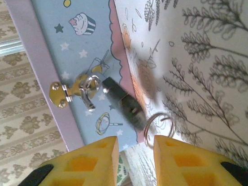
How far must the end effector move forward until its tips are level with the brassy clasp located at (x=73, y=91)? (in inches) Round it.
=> About 2 in
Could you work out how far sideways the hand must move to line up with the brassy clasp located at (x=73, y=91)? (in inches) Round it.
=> 2 in left
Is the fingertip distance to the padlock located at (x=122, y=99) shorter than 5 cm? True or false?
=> True
